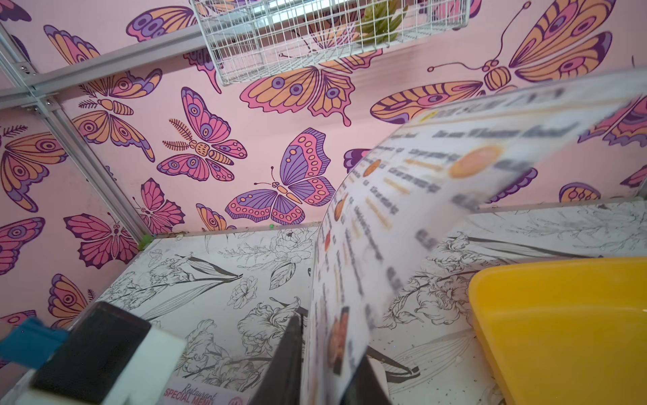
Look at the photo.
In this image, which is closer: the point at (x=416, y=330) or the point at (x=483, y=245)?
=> the point at (x=416, y=330)
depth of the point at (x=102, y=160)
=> 583 millimetres
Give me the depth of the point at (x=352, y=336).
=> 55 millimetres
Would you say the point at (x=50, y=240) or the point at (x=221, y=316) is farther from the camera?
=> the point at (x=50, y=240)
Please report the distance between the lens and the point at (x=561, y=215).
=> 424 millimetres
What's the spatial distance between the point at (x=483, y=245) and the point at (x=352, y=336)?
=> 461 millimetres
